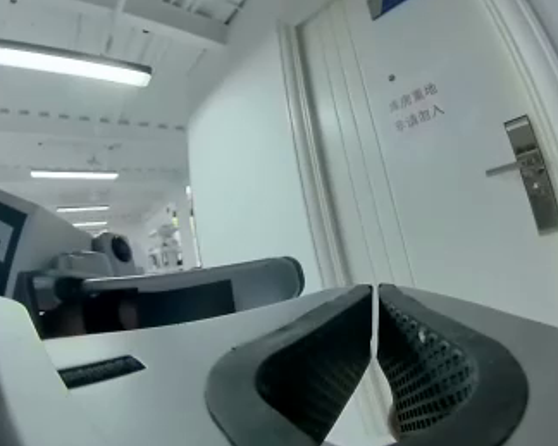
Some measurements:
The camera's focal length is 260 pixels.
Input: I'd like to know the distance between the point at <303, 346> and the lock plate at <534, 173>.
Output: 74.5 cm.
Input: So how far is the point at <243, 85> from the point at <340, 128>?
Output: 81.4 cm.
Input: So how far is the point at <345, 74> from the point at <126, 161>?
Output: 337.2 cm.
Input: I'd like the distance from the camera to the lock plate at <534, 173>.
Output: 44.6 cm.
